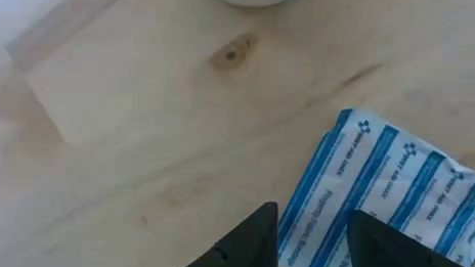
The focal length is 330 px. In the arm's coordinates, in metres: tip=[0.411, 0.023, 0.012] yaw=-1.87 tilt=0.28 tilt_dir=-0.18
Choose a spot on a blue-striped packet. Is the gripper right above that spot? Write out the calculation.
Blue-striped packet: at (314, 224)
Where the gripper would land: (311, 222)
Offset right in the picture: about 0.002 m
Offset up in the picture: about -0.002 m
Picture right, in the arm's axes = (cos(yaw), sin(yaw)) = (cos(-1.87), sin(-1.87)) = (-0.295, -0.956)
Picture up, in the arm's axes = (-sin(yaw), cos(yaw)) = (0.956, -0.295)
Move = offset right * picture right + offset up * picture up = 0.002 * (-0.295, -0.956) + (-0.002) * (0.956, -0.295) = (-0.003, -0.001) m
Target = tip + move = (0.411, 0.023) + (-0.003, -0.001) = (0.408, 0.022) m
Distance to move = sqrt((-0.003)^2 + (-0.001)^2) = 0.003 m
Lined up (within 0.02 m)? 0.003 < 0.02, so yes
